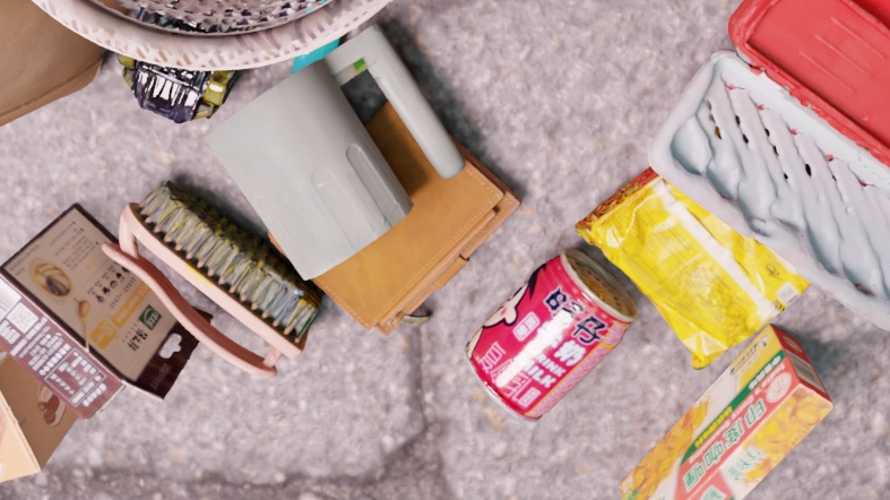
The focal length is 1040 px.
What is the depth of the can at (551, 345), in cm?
64.6
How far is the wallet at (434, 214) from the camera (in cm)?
65.7
